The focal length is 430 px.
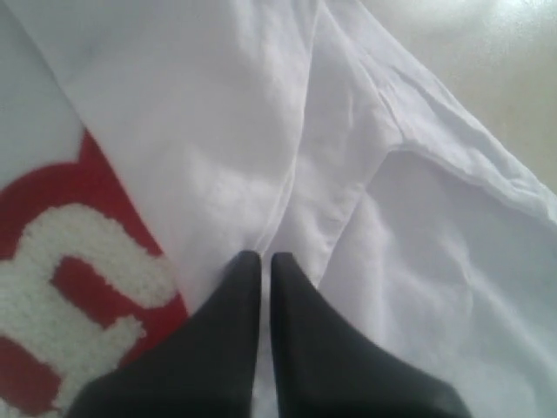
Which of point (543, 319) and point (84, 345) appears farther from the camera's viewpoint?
point (543, 319)

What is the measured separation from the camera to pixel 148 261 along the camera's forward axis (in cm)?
12.9

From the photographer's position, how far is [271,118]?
155 mm

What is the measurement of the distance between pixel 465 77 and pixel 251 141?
0.148 metres

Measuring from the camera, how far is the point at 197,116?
14.4 cm

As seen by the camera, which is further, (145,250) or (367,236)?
(367,236)

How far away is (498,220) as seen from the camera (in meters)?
0.214

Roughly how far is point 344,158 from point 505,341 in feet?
0.387

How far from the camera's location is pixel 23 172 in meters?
0.118

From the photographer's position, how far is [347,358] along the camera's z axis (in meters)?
0.065

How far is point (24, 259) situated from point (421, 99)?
17.1 centimetres

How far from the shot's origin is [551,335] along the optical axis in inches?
8.66

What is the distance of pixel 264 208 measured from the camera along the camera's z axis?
0.147 m

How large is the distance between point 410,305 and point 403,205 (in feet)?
0.138

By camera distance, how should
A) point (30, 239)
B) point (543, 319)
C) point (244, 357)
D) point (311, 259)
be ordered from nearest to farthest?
point (244, 357), point (30, 239), point (311, 259), point (543, 319)

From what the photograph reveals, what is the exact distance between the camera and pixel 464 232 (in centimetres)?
20.3

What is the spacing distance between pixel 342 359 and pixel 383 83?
0.149 m

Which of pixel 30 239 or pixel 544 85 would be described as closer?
pixel 30 239

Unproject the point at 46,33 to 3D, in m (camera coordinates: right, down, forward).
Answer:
(-0.068, -0.046, 0.127)

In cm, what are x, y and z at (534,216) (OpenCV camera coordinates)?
(13.2, 1.4, 22.0)

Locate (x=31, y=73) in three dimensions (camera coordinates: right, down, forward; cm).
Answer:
(-7.0, -3.3, 12.5)

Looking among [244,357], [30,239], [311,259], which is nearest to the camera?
[244,357]

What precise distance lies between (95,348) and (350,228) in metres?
0.097
